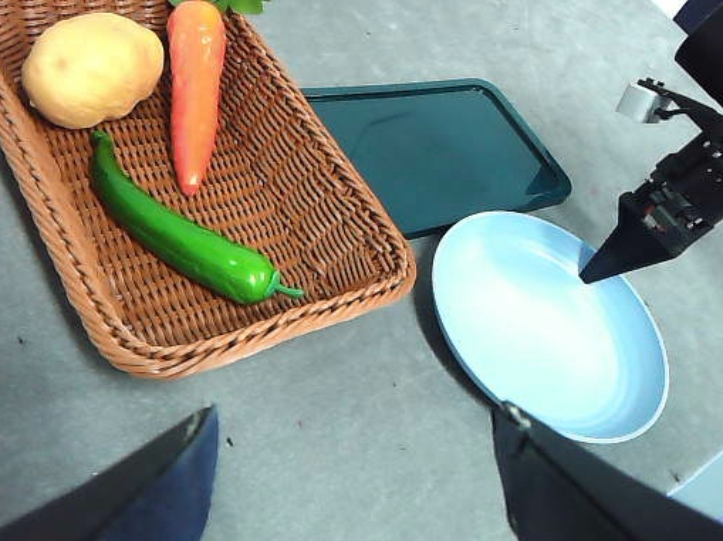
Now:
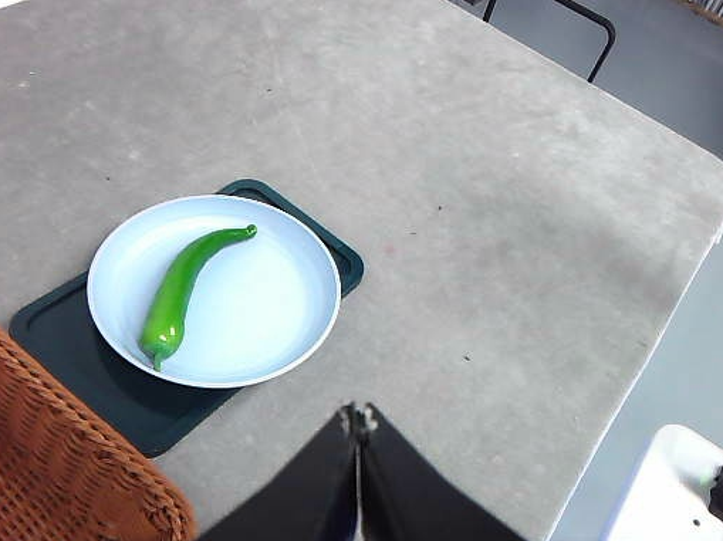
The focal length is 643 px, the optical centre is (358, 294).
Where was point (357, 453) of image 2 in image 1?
on the gripper
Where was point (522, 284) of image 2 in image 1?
[708, 269]
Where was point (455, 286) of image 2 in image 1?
hidden
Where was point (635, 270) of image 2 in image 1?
out of view
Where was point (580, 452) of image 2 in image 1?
out of view
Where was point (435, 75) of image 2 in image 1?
[662, 81]
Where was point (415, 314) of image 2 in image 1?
hidden
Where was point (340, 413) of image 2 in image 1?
on the gripper
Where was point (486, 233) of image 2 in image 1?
hidden
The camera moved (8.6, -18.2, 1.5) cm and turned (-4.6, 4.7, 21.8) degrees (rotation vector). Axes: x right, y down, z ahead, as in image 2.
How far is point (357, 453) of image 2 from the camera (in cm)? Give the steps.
In image 1: it moves with the camera, so can't triangulate
Estimated depth ≈ 11.1 cm
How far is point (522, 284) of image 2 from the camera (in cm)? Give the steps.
In image 1: (708, 269)
Lens distortion: small
Without the rotation = (708, 269) rotated by (4.6, -4.7, -21.8) degrees = (605, 104)
Shift in y = 104 - 284 = -180 px
Pixels from centre = 104 - 294 = -190 px
Depth = (focal length × move down - pixels from centre × move ahead) / shift = (643 × (-18.2) - (-190) × 1.5) / (-180) = (-11702.6 - (-285)) / (-180) = -11417.6 / (-180) = 63.4 cm
